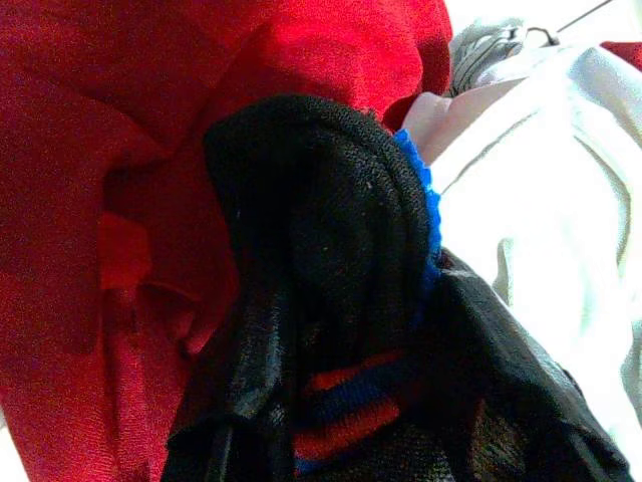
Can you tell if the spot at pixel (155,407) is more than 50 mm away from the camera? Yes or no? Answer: yes
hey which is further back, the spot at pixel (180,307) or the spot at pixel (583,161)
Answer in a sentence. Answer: Between the spot at pixel (180,307) and the spot at pixel (583,161), the object deeper in the scene is the spot at pixel (583,161).
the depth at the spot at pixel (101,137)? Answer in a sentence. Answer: The depth of the spot at pixel (101,137) is 90 mm.
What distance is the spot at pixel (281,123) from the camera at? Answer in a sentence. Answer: In this image, the depth of the spot at pixel (281,123) is roughly 79 mm.
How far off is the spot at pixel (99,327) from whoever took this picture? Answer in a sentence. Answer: From where the picture was taken, the spot at pixel (99,327) is about 87 mm away.
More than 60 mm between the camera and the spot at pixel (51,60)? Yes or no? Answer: yes
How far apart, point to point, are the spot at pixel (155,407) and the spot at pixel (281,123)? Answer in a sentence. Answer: The distance separating the spot at pixel (155,407) and the spot at pixel (281,123) is roughly 71 mm.
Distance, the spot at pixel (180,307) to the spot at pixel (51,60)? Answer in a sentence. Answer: The spot at pixel (180,307) and the spot at pixel (51,60) are 65 mm apart.
